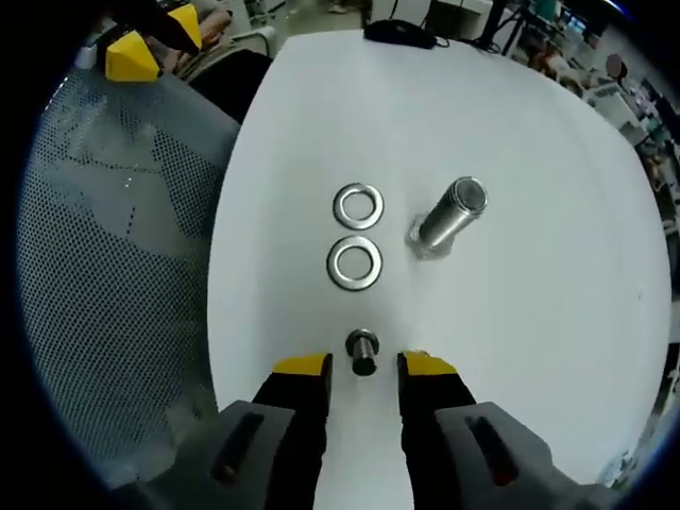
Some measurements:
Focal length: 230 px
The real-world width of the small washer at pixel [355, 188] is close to 36 millimeters.
